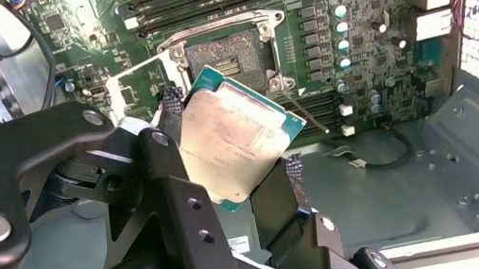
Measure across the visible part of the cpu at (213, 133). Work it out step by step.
Actual span ≈ 4.2 cm
Endpoints: (181, 115), (271, 167)
Span in the image = √((271 - 181)² + (167 - 115)²) = 104 px
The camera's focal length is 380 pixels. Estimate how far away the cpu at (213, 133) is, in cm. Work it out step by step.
Distance = focal length · actual span / span in the image = 380 · 4.2 / 104 = 15.3 cm
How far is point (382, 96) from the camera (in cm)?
32.0
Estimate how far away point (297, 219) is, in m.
0.126
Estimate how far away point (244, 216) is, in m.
0.293
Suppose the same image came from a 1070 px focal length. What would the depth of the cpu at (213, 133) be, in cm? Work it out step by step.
Distance = focal length · actual span / span in the image = 1070 · 4.2 / 104 = 43.2 cm
